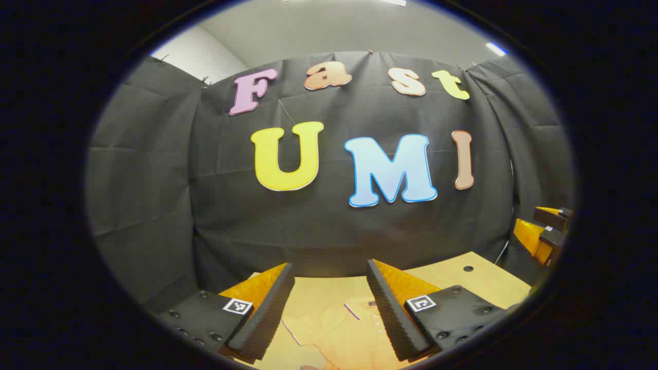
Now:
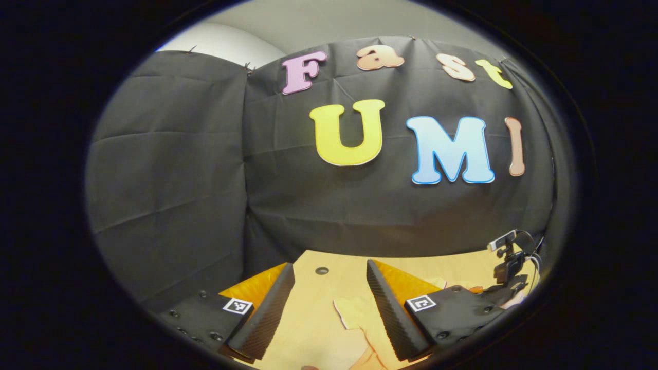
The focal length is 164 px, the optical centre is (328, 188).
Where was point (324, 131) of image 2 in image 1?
[263, 156]
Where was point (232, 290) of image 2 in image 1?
on the gripper
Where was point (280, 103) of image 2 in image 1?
[226, 123]
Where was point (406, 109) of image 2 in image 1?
[345, 131]
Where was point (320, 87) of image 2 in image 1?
[266, 107]
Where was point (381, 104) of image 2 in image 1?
[320, 126]
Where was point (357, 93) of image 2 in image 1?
[299, 115]
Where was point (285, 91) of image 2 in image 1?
[231, 112]
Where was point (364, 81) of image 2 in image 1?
[308, 102]
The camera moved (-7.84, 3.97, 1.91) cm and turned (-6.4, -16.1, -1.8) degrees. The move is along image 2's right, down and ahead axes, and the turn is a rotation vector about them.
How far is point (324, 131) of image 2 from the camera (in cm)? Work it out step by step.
Match in image 1: (263, 156)
Lens distortion: too large to triangulate
Depth by eye ≈ 78.4 cm
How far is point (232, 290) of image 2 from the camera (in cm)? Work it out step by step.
Match in image 1: it moves with the camera, so can't triangulate
Depth by eye ≈ 7.9 cm
